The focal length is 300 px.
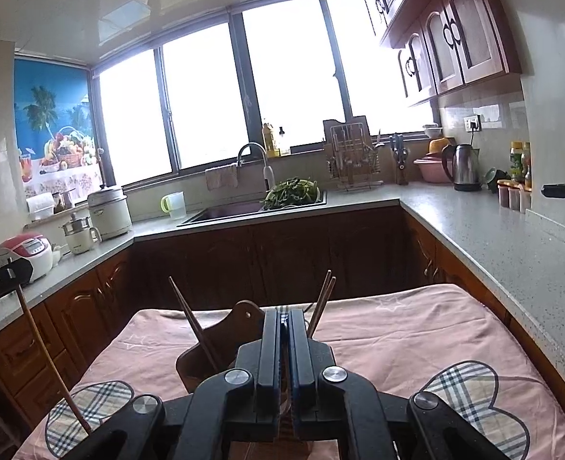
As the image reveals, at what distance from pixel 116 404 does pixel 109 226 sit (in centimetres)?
145.7

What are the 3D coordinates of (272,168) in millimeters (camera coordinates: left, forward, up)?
(65, 1887, 392)

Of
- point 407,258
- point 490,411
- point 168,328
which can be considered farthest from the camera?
point 407,258

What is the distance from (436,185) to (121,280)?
1.77 m

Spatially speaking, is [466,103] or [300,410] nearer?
[300,410]

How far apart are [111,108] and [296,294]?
2190 mm

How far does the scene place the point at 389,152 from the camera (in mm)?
1628

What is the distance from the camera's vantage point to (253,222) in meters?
1.42

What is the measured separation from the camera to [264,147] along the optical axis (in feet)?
6.33

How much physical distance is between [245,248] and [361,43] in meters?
1.65

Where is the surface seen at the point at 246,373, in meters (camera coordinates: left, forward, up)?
(0.010, 0.079, -0.042)

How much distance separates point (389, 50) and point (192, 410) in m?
2.15

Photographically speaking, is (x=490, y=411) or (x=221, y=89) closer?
(x=490, y=411)

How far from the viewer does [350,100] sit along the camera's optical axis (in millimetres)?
1904

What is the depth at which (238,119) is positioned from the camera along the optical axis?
205.6 centimetres

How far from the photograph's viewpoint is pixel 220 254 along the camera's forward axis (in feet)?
4.89

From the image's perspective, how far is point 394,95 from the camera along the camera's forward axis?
1.84 m

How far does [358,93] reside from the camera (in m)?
1.89

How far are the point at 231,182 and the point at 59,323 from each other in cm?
135.6

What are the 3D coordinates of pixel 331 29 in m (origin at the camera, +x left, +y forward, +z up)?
(-0.352, 1.772, 1.445)

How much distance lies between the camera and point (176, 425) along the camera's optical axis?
2.40 inches

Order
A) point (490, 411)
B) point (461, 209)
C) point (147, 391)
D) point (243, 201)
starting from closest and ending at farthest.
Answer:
1. point (490, 411)
2. point (147, 391)
3. point (461, 209)
4. point (243, 201)

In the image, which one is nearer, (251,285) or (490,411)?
(490,411)
